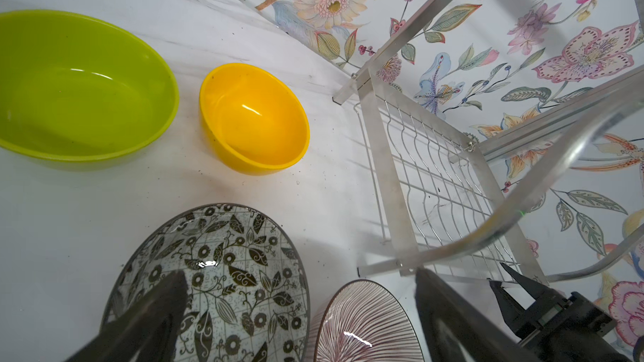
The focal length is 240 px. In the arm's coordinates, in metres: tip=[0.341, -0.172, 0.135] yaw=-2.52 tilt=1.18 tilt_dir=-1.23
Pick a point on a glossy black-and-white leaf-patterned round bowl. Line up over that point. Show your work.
Glossy black-and-white leaf-patterned round bowl: pixel (245, 324)
Spot straight below the gripper: (210, 310)
Offset right in the image ~ 0.026 m
Offset up in the image ~ -0.006 m
Image right, in the arm's axes = (cos(yaw), sin(yaw)) = (cos(-2.52), sin(-2.52)) = (-0.813, -0.582)
Image up, in the arm's axes = (-sin(yaw), cos(yaw)) = (0.582, -0.813)
Move = offset right * image right + offset up * image up = 0.026 * (-0.813, -0.582) + (-0.006) * (0.582, -0.813) = (-0.025, -0.010) m
New position = tip + move = (0.341, -0.172) + (-0.025, -0.010) = (0.316, -0.182) m
Distance to move = sqrt((-0.025)**2 + (-0.010)**2) = 0.027 m
Already lined up (within 0.02 m)? 0.027 >= 0.02, so no
